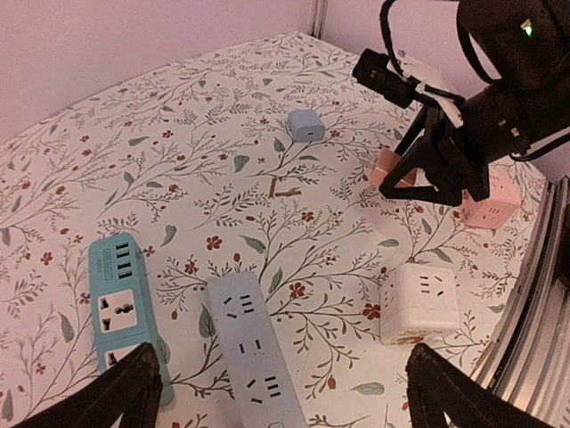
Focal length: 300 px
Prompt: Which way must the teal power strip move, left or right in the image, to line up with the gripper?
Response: right

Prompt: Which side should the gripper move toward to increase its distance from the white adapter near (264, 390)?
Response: right

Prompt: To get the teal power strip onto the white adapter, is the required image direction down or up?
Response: down

